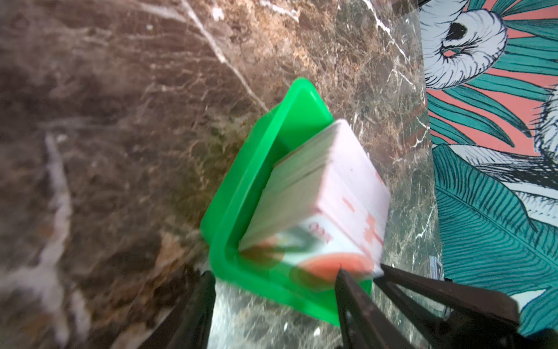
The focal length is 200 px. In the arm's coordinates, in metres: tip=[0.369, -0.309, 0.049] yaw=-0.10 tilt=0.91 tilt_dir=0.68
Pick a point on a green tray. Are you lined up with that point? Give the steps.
Green tray: pixel (301, 117)
Going straight down, the gripper lands at: (242, 265)
Error right in the image ≈ 0.019 m
Error up in the image ≈ 0.081 m
Image right, in the arm's axes = (cos(yaw), sin(yaw)) = (cos(-0.10), sin(-0.10)) = (0.995, -0.100)
Image up, in the arm's axes = (-sin(yaw), cos(yaw)) = (0.100, 0.995)
Move = error right × image right + error up × image up = 0.019 × (0.995, -0.100) + 0.081 × (0.100, 0.995) = (0.027, 0.079) m
Goal = tip + move = (0.369, -0.309) + (0.027, 0.079) = (0.396, -0.230) m
Length of the move = √(0.027² + 0.079²) = 0.083 m
Lined up (within 0.02 m)? 0.083 ≥ 0.02, so no
